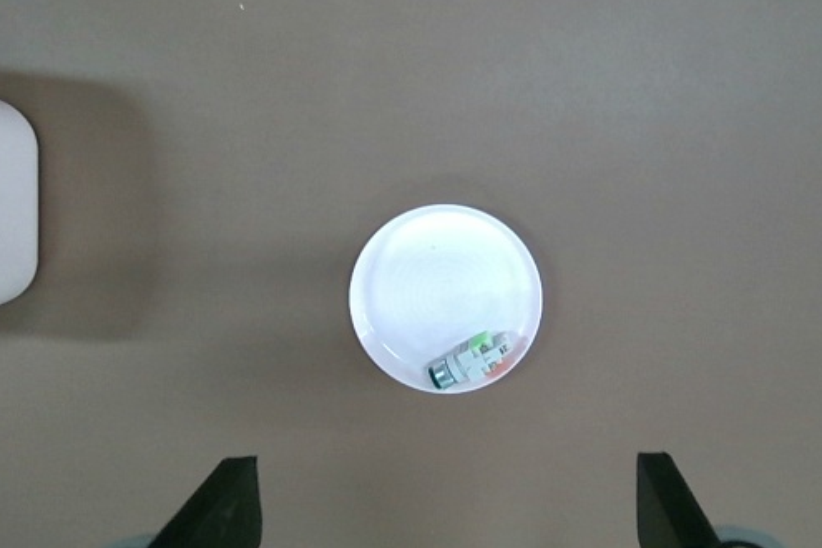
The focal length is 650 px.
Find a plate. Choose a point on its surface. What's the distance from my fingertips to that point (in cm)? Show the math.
Where the fingertips would meet: pixel (447, 467), depth ≈ 16.4 cm
Plate: pixel (435, 273), depth ≈ 62.4 cm
Ahead = object depth - fingertip depth = 62.4 - 16.4 = 46.0 cm
Right of the fingertips ≈ -4.2 cm
Down from the fingertips ≈ -2.1 cm
Straight-line distance = √(ahead² + right² + down²) = √(46.0² + (-4.2)² + (-2.1)²) = 46.2 cm
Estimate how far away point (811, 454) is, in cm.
64.4
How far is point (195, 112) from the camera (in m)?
0.609
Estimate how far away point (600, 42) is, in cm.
59.7
